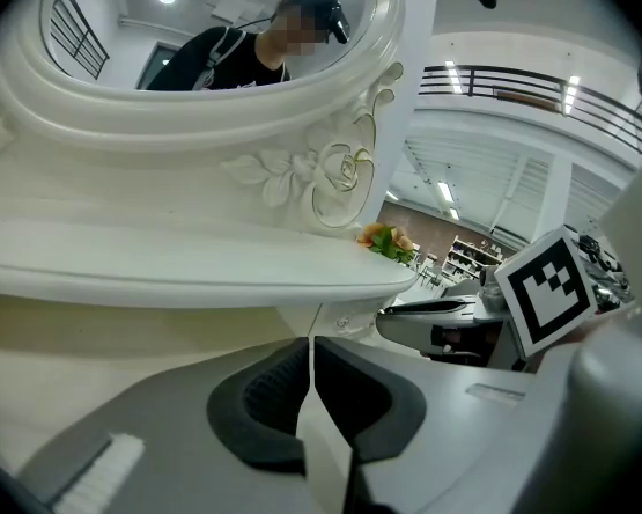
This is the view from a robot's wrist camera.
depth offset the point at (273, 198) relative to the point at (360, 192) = -7.8 cm
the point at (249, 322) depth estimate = 17.1 cm
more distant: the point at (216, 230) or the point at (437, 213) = the point at (437, 213)
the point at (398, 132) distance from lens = 32.6 cm
